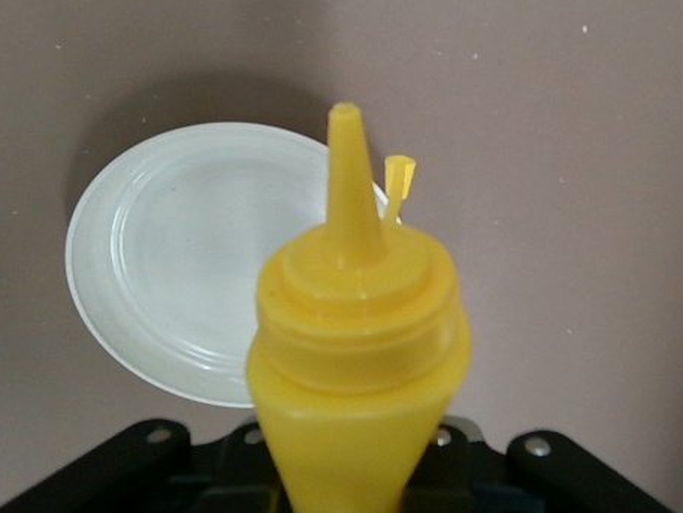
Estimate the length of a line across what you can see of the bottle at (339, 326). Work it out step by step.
True size ≈ 4.2 cm
Endpoints: (257, 292), (464, 379)
Size in the image = √((464 - 257)² + (379 - 292)²) = 225 px
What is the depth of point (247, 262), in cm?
36.3
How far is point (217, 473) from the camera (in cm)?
10.3
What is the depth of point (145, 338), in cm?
36.8
